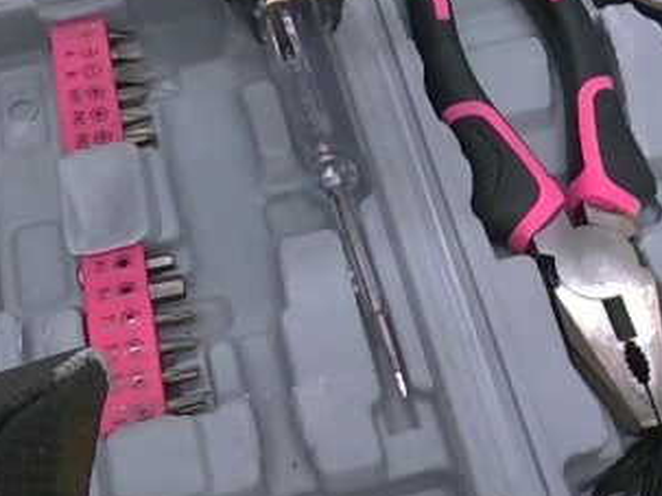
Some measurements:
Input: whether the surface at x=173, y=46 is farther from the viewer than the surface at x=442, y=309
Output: yes
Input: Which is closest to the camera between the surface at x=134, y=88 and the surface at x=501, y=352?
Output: the surface at x=501, y=352
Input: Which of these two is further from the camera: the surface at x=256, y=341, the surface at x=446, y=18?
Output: the surface at x=446, y=18
